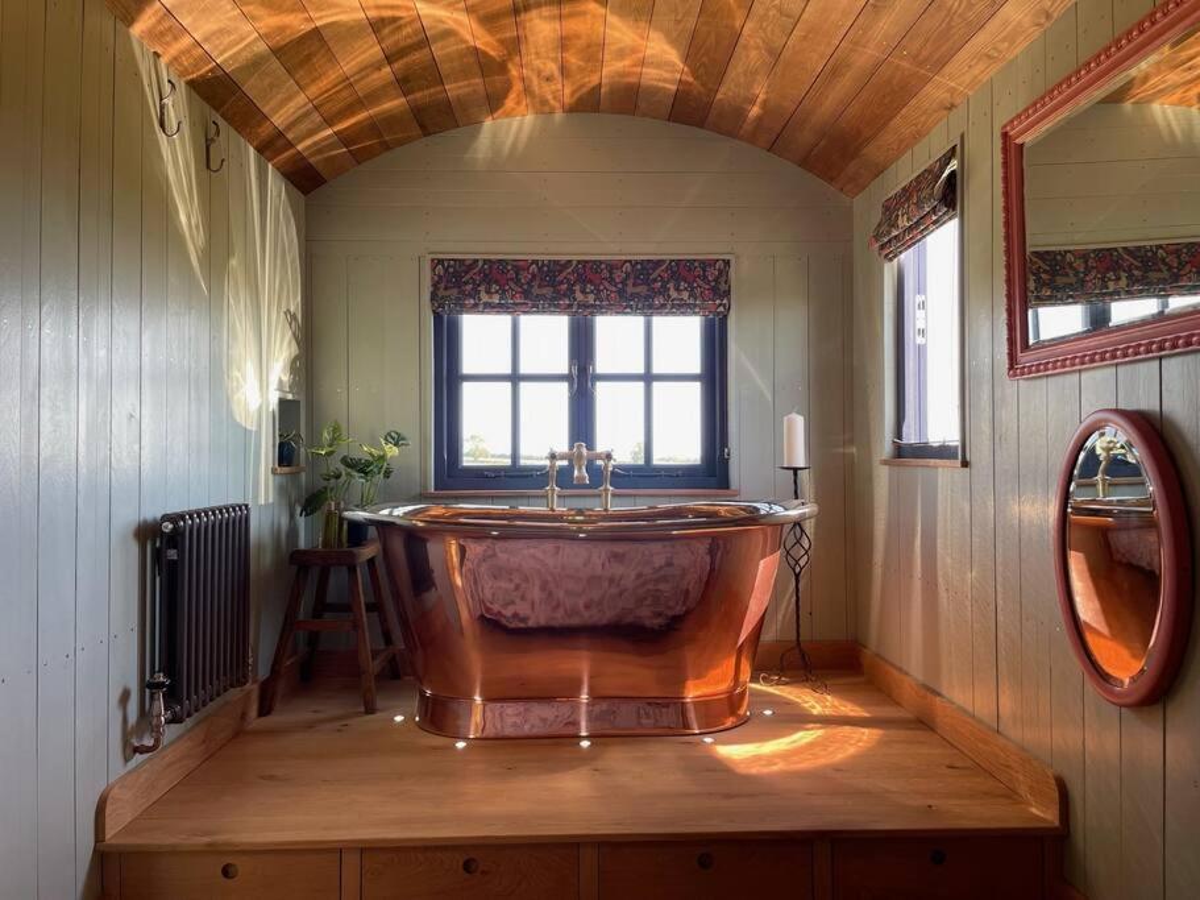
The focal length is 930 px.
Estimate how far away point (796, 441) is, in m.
3.395
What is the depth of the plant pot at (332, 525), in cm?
337.7
